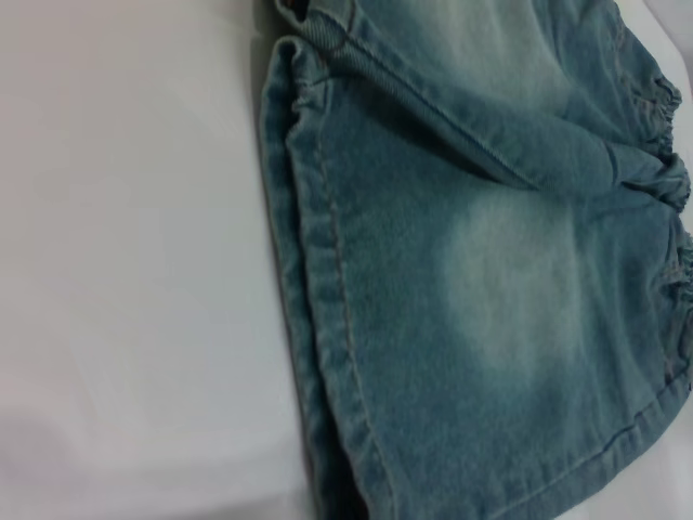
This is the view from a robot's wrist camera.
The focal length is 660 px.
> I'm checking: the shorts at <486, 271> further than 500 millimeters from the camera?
No
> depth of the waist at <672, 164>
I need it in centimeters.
Approximately 49.8 centimeters.
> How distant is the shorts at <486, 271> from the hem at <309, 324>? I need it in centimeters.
Straight line: 12.1 centimeters.
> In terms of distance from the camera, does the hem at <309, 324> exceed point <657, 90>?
No
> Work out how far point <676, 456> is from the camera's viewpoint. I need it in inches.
The depth is 19.7 inches.
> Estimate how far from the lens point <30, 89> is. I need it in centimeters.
The camera is 15.5 centimeters from point <30, 89>.
